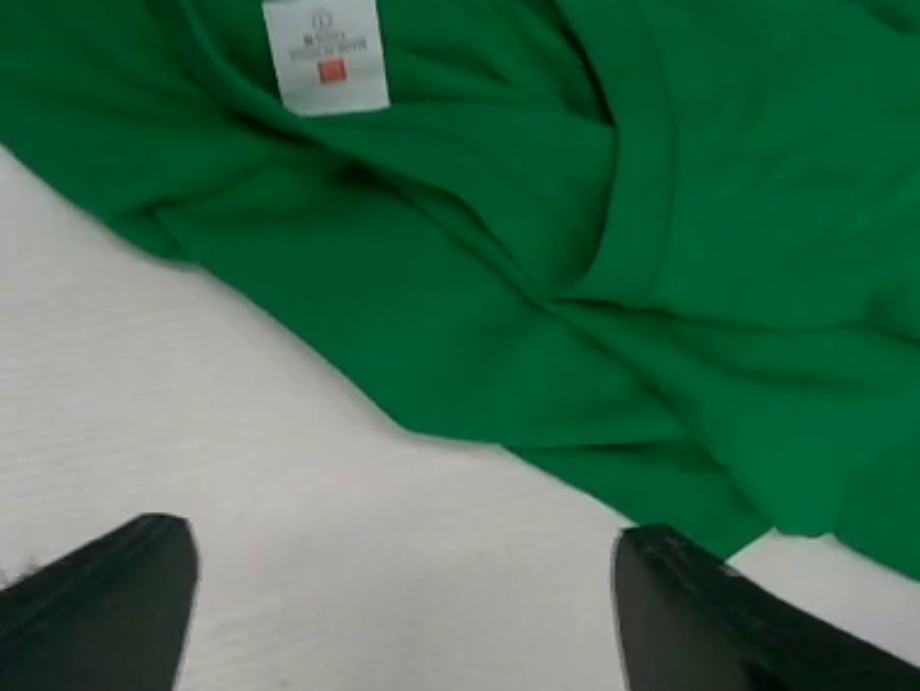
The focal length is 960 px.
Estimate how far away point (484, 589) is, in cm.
33.2
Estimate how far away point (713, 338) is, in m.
0.285
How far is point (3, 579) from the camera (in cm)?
28.4
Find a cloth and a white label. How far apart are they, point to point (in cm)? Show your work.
Cloth: at (691, 230), depth ≈ 27.1 cm
White label: at (328, 50), depth ≈ 26.4 cm
Difference across the image ≈ 11.4 cm
Depth difference = 27.1 − 26.4 = 0.7 cm
Distance = √(difference across the image² + depth difference²) = √(11.4² + 0.7²) = 11.4 cm
